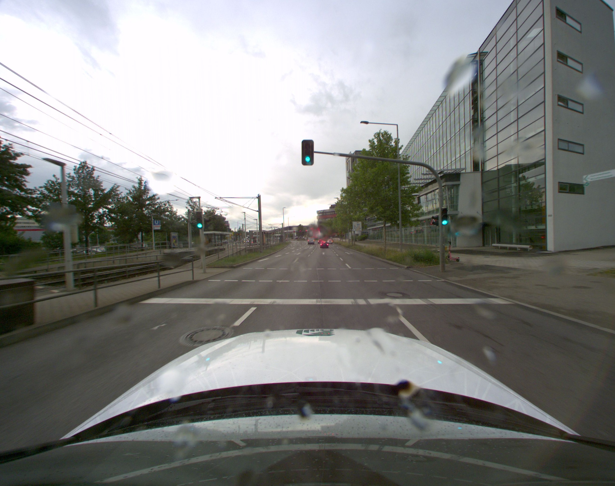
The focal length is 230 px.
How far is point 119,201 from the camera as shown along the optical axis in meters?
36.9

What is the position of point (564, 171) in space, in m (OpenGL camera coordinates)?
(20.50, 5.65, -18.68)

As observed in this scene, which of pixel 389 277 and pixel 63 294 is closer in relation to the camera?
pixel 63 294

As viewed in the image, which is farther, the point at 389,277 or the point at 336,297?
the point at 389,277

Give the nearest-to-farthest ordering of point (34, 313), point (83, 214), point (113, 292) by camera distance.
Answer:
1. point (34, 313)
2. point (113, 292)
3. point (83, 214)

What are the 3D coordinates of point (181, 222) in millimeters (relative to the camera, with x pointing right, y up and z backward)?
(-31651, 4670, -56091)

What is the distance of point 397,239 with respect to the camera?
4946cm

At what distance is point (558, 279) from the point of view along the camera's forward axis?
747 cm

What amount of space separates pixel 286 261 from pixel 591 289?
50.0 feet

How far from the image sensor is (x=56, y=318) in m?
4.60

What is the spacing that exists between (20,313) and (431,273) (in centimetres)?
1243

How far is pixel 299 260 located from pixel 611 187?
100 ft

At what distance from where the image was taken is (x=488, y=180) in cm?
2621

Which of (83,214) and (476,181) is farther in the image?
(83,214)

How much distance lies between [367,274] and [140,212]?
44048 millimetres

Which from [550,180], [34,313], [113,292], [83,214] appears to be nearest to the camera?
[34,313]

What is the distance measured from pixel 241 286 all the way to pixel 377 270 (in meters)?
7.39

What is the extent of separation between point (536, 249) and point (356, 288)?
21776mm

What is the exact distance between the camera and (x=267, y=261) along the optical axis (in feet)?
60.2

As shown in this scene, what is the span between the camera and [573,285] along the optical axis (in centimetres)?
670

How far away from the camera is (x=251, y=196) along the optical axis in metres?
28.5

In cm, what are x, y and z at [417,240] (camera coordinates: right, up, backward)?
(1785, 20, -3893)

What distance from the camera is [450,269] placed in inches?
446
